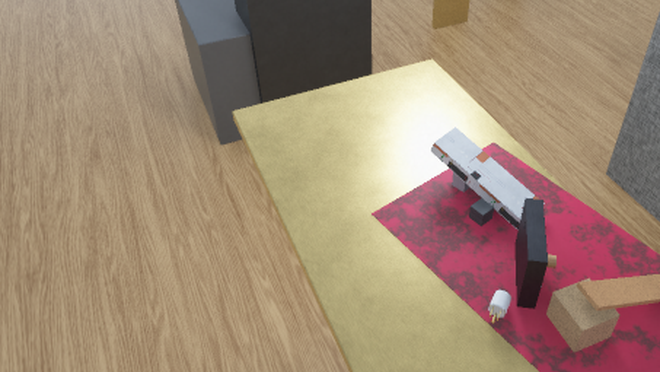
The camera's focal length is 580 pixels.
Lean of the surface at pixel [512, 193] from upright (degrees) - 74 deg
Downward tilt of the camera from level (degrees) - 44 deg
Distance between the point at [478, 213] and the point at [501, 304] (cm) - 19.5 centimeters
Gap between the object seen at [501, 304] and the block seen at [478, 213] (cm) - 15.6 centimeters
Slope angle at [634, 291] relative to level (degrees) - 21 deg
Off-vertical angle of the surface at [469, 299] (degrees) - 87 deg
